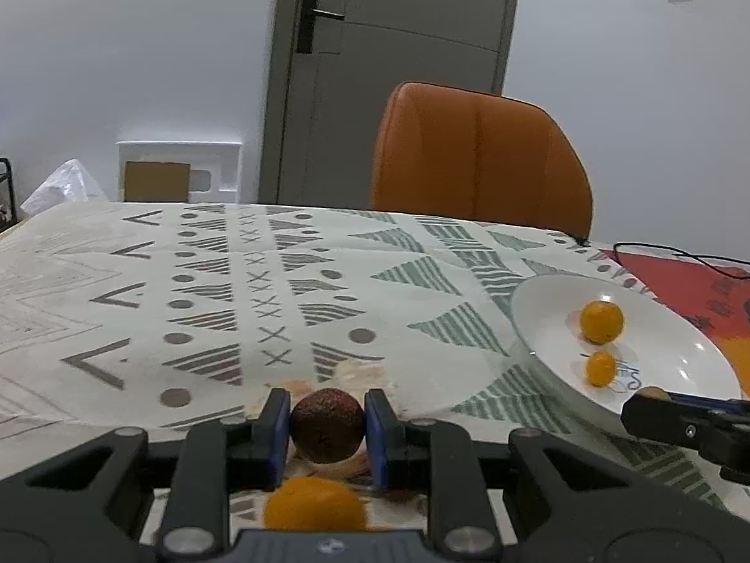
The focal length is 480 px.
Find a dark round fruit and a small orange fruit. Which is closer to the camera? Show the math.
Dark round fruit: at (329, 427), depth ≈ 12.7 cm
Small orange fruit: at (600, 317), depth ≈ 34.5 cm
Depths: 12.7 < 34.5
Closer to the camera: dark round fruit
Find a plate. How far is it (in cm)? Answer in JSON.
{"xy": [658, 349], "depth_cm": 34.5}
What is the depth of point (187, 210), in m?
0.516
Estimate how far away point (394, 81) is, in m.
1.631
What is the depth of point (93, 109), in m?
1.499
